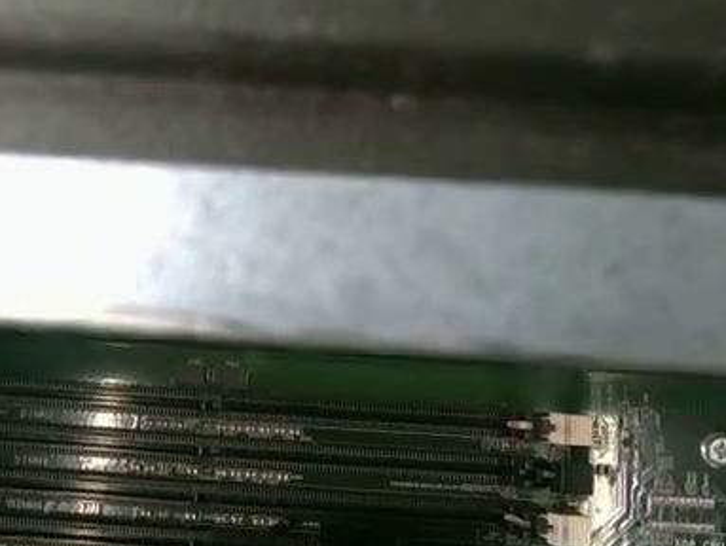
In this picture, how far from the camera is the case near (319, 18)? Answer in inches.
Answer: Around 1.1 in
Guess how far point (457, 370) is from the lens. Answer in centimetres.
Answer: Around 17.7 cm
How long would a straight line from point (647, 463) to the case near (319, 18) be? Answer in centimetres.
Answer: Around 17.2 cm
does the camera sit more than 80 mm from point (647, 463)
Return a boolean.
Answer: True
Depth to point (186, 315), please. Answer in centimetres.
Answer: Around 2.8 cm
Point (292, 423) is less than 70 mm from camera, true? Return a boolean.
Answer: False
